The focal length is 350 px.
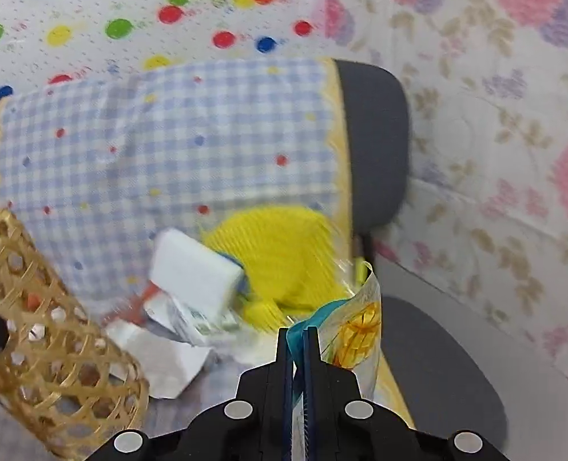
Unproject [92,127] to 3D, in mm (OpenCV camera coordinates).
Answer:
(-271, -149, 433)

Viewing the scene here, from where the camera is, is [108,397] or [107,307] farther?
[107,307]

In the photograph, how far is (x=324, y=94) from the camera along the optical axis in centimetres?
48.7

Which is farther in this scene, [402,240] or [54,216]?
[402,240]

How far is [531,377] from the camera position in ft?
1.388

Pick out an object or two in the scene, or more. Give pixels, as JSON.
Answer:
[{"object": "clear printed wrapper", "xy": [350, 320]}]

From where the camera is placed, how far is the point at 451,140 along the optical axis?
52.4 cm

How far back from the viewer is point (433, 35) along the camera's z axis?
0.497 metres

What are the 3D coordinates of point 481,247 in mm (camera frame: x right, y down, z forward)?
(317, 23, 502)

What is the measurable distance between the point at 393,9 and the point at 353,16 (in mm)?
126

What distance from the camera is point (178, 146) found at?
0.468 meters

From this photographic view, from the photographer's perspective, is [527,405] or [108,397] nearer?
[108,397]

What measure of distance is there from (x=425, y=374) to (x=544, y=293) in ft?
0.785

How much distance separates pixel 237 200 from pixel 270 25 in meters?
0.459

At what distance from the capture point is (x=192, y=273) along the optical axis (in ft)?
1.281

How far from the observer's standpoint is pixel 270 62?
489 mm

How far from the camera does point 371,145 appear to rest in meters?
0.495

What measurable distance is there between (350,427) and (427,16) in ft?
2.105
